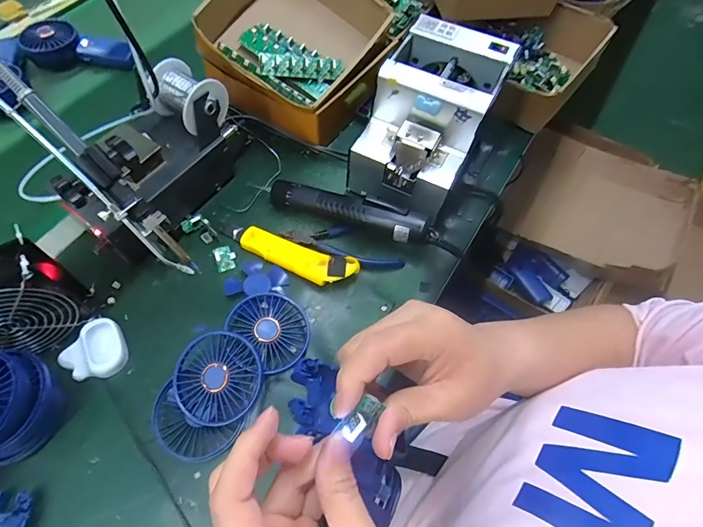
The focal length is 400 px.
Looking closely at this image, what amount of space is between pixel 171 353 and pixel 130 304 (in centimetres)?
8.0

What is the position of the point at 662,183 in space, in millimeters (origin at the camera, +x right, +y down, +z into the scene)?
(663, -172, 892)

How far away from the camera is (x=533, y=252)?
85.9 centimetres

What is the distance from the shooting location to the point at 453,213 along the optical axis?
518 millimetres

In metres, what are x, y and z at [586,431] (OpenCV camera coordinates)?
(0.144, 0.103, 0.255)

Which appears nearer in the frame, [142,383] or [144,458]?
[144,458]

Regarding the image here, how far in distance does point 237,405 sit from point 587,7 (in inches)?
31.17

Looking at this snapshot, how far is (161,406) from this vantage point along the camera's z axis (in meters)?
0.372

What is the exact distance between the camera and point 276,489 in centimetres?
20.7

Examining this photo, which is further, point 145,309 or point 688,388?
point 145,309

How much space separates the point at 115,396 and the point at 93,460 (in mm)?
58

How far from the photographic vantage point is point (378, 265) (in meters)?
0.476

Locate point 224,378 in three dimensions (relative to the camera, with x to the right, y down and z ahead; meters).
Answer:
(-0.122, 0.110, 0.372)

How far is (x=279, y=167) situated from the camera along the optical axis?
52.6 centimetres

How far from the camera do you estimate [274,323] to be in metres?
0.406

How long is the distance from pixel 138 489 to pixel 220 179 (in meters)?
0.354

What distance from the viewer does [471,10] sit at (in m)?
0.611

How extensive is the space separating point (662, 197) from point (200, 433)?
1029 millimetres

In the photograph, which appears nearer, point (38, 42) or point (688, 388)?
point (688, 388)

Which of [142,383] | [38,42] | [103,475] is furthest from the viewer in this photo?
[38,42]

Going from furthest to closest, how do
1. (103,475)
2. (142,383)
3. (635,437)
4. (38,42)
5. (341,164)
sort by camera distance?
(38,42)
(341,164)
(142,383)
(103,475)
(635,437)

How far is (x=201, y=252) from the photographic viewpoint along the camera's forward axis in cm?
47.2

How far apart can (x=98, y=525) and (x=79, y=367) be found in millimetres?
146
